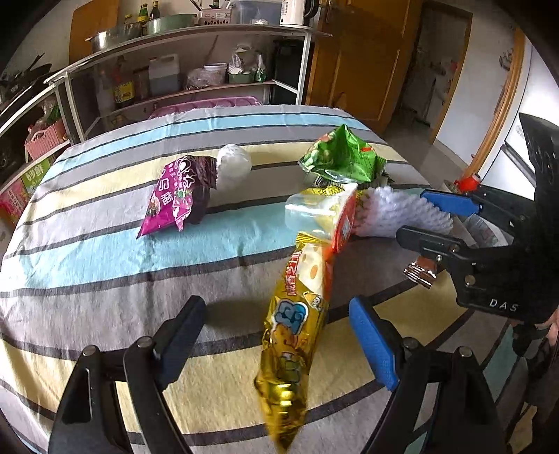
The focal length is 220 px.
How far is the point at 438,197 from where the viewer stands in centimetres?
15.0

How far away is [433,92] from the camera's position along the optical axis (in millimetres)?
2158

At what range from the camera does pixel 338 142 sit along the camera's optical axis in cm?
13.3

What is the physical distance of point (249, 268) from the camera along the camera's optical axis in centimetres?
13.7

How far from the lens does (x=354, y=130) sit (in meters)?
0.302

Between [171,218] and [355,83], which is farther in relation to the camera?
[355,83]

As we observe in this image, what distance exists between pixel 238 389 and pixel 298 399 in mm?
38

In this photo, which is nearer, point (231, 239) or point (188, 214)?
point (188, 214)

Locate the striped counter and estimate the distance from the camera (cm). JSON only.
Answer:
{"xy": [104, 258], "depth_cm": 12.6}

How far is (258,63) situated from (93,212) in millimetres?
1163

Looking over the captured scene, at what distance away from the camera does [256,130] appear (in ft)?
0.859

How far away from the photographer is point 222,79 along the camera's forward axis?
2.856ft

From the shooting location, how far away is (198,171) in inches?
5.29

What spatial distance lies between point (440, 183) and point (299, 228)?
1759mm

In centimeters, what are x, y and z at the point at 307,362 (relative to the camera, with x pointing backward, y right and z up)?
(-9.3, 1.5, -6.0)

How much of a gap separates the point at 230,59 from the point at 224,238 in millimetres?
1273

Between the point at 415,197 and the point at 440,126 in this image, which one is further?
the point at 440,126

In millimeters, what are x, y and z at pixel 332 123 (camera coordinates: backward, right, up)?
(-307, 91, 191)

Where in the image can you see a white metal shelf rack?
(198, 29)
